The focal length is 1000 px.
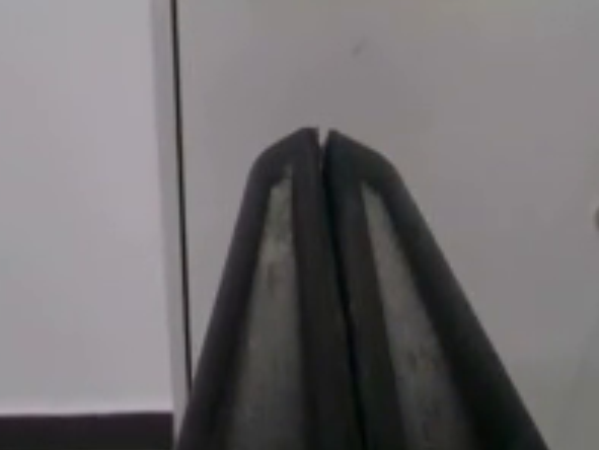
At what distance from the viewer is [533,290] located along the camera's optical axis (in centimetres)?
54.4

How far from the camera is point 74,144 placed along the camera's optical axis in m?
0.77

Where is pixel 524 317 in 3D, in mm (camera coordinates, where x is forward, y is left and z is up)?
(560, -123, -51)

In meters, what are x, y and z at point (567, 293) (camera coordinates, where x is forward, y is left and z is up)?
(0.550, -0.144, -0.037)

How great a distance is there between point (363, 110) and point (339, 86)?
0.71 inches

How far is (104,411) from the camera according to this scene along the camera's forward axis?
99.8 cm

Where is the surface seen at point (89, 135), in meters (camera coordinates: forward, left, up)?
(0.763, 0.162, 0.069)

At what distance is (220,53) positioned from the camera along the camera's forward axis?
41.2cm

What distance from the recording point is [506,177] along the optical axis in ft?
1.58

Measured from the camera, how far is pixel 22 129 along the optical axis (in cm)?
75.5

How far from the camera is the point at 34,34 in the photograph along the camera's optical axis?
2.293ft

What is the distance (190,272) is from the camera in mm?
497

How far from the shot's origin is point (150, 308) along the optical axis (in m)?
0.90

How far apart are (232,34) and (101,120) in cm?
36.9
